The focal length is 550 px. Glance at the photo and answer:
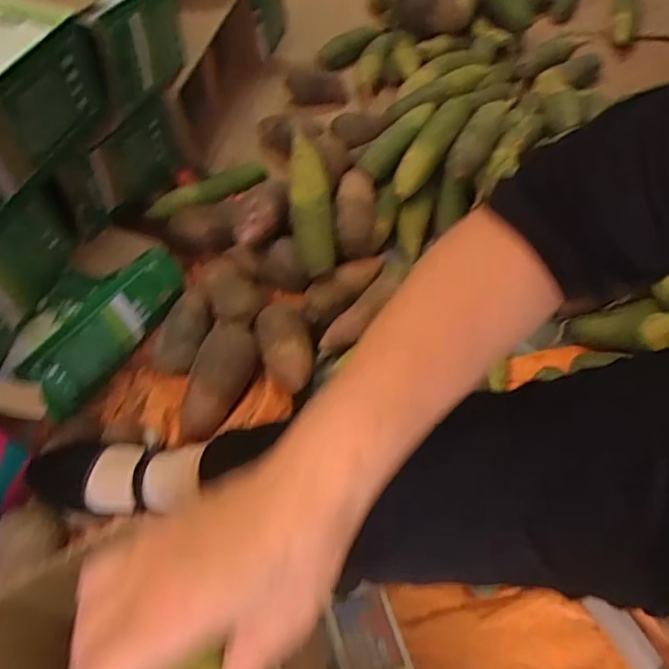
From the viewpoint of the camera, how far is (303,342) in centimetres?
77.8

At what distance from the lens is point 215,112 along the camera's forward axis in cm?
111.0

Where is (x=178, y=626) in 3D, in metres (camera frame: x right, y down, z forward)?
(-0.061, 0.114, 0.224)

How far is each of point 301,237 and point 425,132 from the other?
27.3cm

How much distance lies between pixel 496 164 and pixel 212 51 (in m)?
0.572

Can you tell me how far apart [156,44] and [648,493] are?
0.906 metres

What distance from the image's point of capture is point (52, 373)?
0.748 meters

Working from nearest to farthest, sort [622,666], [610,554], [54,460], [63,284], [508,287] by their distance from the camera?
[508,287] → [610,554] → [622,666] → [54,460] → [63,284]

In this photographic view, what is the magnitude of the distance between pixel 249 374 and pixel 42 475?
0.883 ft

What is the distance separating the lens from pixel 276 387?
0.776 meters

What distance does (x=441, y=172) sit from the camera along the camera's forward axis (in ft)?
2.832

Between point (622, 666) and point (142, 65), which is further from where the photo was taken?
point (142, 65)

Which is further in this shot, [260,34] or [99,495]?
[260,34]

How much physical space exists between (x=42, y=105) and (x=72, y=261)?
0.239 metres

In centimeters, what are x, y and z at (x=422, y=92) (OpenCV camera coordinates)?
(16.5, -45.2, 101.1)

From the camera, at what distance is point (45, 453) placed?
68.5 centimetres

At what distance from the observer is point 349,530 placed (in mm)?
240

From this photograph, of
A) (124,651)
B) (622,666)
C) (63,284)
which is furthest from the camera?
(63,284)

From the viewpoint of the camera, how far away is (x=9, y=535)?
2.135ft

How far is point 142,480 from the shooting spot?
65.6cm

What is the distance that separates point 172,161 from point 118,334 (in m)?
0.373

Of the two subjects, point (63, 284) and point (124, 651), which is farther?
point (63, 284)

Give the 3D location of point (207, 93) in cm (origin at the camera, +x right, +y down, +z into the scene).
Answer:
(-24.3, -46.6, 107.3)
